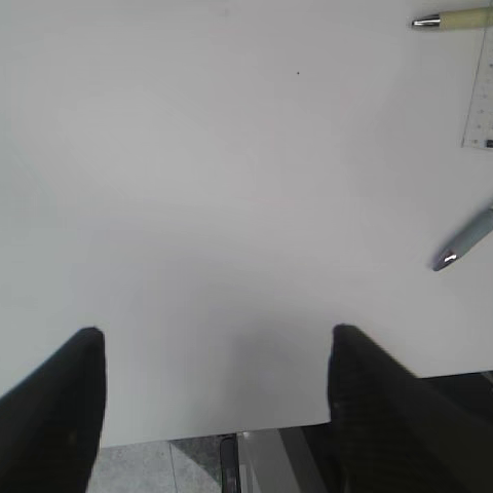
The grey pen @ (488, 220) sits 29.1 cm from the gripper's fingertips.
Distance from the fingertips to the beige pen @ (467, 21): 32.4 cm.
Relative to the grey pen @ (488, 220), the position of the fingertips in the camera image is lower.
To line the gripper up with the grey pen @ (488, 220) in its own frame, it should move 18.4 cm to the right and 4.4 cm down.
